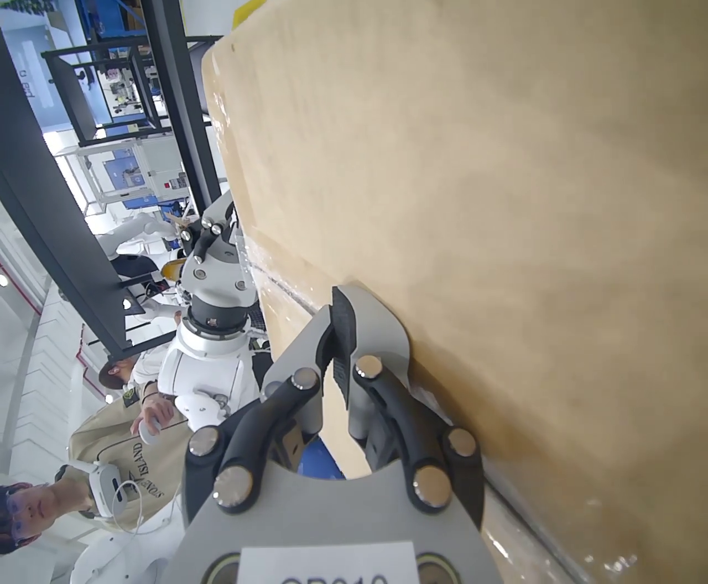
Prompt: What's the range from the camera to the spot at pixel (557,538), in inches? Leave out the unit.
Response: 2.9

Prompt: What distance separates the spot at pixel (410,172) from the camera, in inches? Leave out the unit.
Response: 3.2

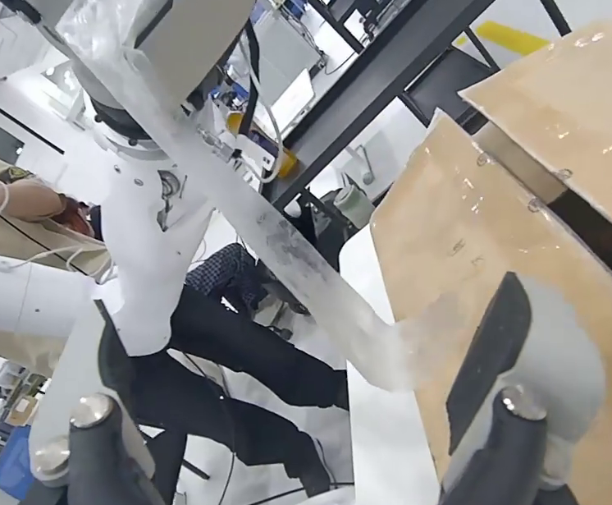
Prompt: What's the range from the camera to the spot at pixel (42,11), in inches? Leave out the unit.
Response: 6.6

Prompt: What distance separates the spot at pixel (92,406) from the camera, in inches? Leave out the unit.
Response: 3.1

